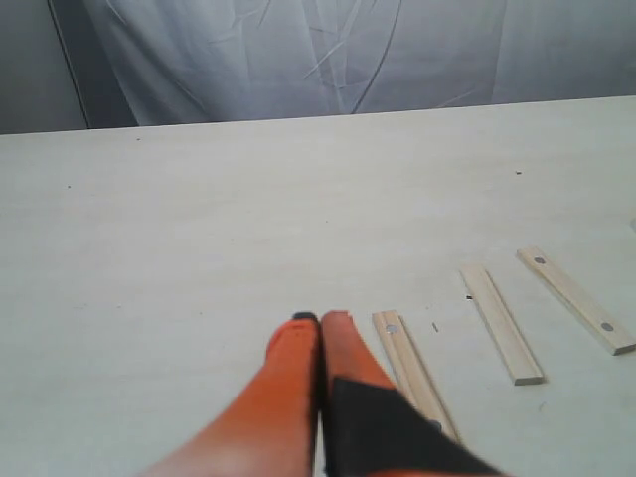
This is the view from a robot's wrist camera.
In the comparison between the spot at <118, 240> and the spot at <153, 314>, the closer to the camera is the spot at <153, 314>.
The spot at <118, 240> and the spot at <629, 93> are 824 mm apart.
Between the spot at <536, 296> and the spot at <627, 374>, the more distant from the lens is the spot at <536, 296>.
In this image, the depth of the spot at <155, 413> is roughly 301 mm.
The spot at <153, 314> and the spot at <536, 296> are 290 mm apart.
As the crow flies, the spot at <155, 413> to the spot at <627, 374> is 298 mm.
